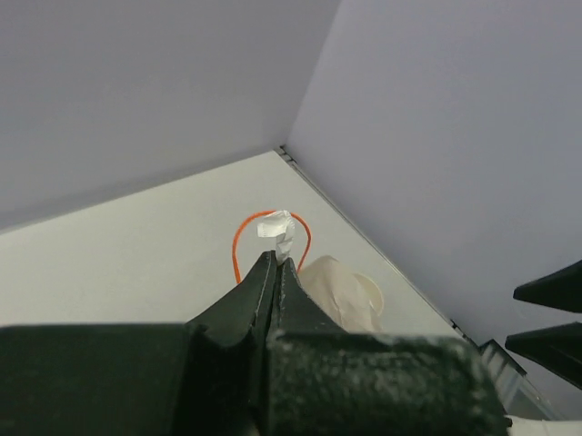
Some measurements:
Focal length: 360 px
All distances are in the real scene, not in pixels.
Input: What is the Euclidean distance between the spot at (x=365, y=58) and the spot at (x=386, y=243)?
Output: 17.8 inches
Input: I'd like to know which is nearer the camera: the spot at (x=339, y=189) or the spot at (x=474, y=259).
Output: The spot at (x=474, y=259)
Input: Give me the direct distance from the spot at (x=350, y=64) to the spot at (x=391, y=268).
Output: 19.3 inches
Input: What is the depth value of the spot at (x=198, y=243)?
Output: 29.0 inches
Input: Identify whichever of the spot at (x=365, y=58) and the spot at (x=386, y=243) lies farther from the camera.
Output: The spot at (x=386, y=243)
